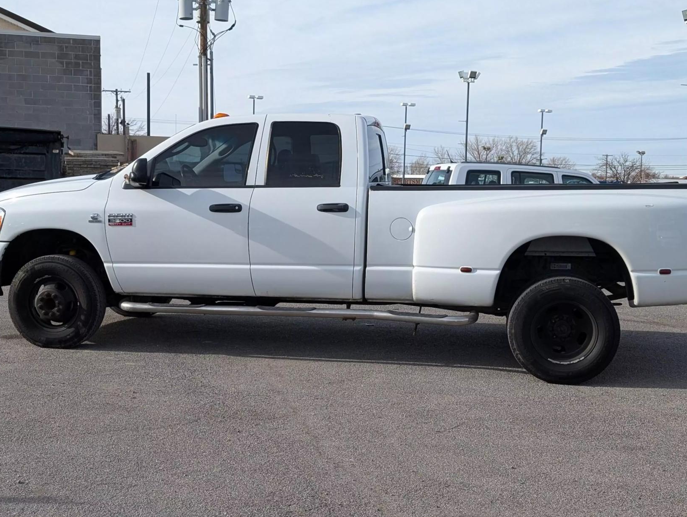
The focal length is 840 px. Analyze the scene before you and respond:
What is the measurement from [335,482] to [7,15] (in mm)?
33718

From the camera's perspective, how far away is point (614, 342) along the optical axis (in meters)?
6.52

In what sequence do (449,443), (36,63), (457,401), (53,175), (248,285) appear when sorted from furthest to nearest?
(36,63)
(53,175)
(248,285)
(457,401)
(449,443)

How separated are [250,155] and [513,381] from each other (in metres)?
2.91

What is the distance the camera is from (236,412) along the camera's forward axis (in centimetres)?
569

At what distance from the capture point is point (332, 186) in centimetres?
712

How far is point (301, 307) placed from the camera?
294 inches

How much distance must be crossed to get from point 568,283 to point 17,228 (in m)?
4.76

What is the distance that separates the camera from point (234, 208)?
7135 millimetres

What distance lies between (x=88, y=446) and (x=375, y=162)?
3.79 m

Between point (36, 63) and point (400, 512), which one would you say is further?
point (36, 63)

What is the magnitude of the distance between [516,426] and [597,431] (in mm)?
512

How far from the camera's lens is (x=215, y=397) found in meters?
6.07

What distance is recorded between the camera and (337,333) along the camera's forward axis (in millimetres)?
8616

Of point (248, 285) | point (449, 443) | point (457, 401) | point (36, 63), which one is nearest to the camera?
point (449, 443)

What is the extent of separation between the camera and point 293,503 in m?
4.17

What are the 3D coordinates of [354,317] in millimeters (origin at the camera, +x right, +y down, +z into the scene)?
(93, 487, 6945)

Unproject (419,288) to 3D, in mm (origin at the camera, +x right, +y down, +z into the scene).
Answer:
(627, 243, 6932)

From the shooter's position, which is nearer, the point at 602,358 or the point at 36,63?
the point at 602,358

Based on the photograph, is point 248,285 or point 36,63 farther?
point 36,63

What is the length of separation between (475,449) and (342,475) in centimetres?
92

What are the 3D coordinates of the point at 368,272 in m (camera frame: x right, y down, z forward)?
(0.21, 0.12, 7.02)

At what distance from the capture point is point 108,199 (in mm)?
7379
